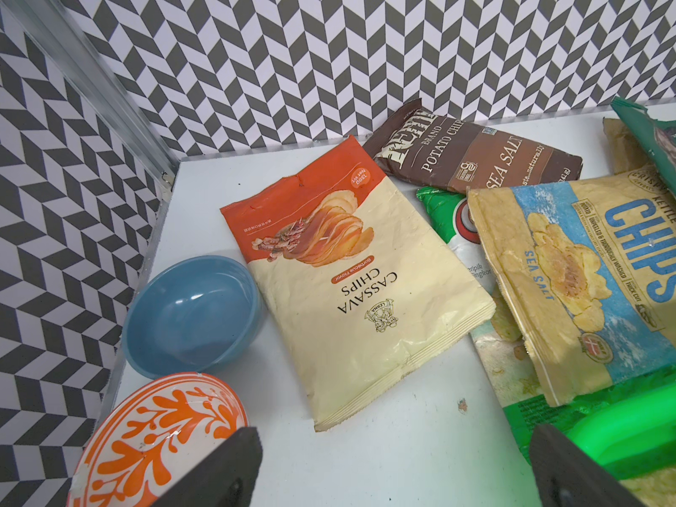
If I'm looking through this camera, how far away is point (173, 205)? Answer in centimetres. Roughly 44.2 centimetres from the viewpoint.
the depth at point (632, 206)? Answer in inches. Point (632, 206) sits about 11.3 inches away.
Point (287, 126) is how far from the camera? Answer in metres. 0.454 metres.
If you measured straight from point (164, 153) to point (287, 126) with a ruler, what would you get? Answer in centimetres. They're about 18.8 centimetres apart.
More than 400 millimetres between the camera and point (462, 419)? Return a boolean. False
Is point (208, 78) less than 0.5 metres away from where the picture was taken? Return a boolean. True
